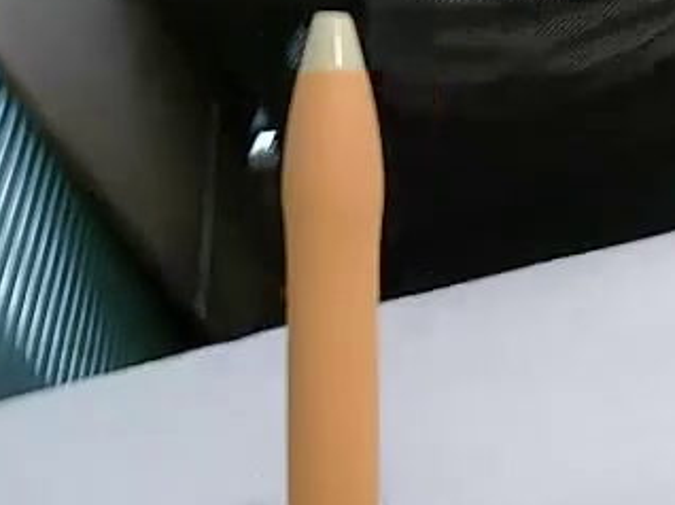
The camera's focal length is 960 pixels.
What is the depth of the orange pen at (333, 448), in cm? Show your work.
Actual span: about 1.2 cm
Edge pixels: (287, 448), (379, 449)
Apparent span = sqrt((379 - 287)^2 + (449 - 448)^2) = 92 px
Distance = focal length * actual span / apparent span = 960 * 1.2 / 92 = 12.5 cm
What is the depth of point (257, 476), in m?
0.552
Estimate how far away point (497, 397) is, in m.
0.525
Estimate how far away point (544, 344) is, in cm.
53.6
